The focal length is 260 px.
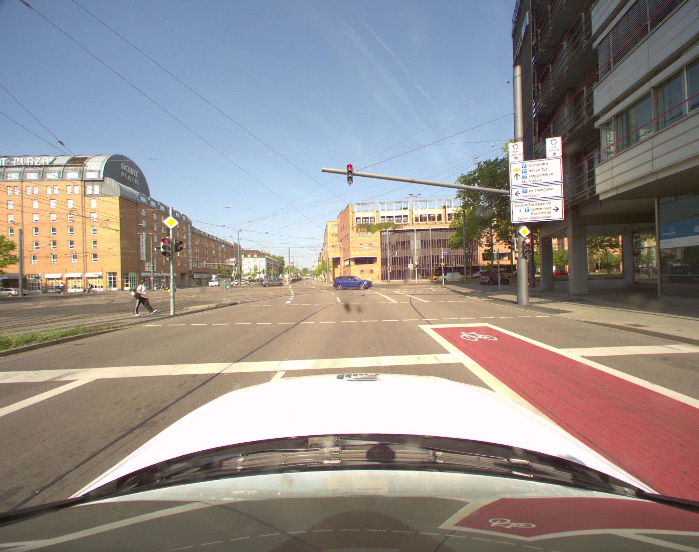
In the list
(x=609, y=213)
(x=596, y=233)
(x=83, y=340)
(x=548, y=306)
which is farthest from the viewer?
(x=596, y=233)

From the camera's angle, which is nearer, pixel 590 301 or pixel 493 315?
pixel 493 315

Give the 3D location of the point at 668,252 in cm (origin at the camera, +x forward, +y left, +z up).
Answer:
(1032, -1239, 84)

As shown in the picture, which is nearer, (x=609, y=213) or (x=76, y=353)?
(x=76, y=353)

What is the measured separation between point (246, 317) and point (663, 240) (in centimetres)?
1685

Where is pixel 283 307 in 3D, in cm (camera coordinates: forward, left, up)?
(1306, 355, -165)

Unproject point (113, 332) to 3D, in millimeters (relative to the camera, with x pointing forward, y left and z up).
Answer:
(7345, 6753, -1610)

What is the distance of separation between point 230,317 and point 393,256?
2270 inches

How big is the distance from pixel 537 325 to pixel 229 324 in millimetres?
9333

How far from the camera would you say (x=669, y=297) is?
10367 millimetres

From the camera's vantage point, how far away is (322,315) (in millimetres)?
10264

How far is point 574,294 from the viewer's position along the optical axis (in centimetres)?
1479

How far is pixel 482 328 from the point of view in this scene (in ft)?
23.8

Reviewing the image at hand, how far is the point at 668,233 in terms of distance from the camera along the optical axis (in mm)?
10367

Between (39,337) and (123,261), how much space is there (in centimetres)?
6188

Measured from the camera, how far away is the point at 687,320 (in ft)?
23.0

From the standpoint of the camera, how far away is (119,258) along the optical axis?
53.5 meters

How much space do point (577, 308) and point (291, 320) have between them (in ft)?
36.7

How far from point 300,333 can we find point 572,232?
16094 millimetres

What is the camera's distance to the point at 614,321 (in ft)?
24.7

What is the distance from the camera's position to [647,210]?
1391 centimetres

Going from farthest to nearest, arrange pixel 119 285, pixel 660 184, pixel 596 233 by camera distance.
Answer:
pixel 119 285 > pixel 596 233 > pixel 660 184

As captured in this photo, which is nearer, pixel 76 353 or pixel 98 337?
pixel 76 353
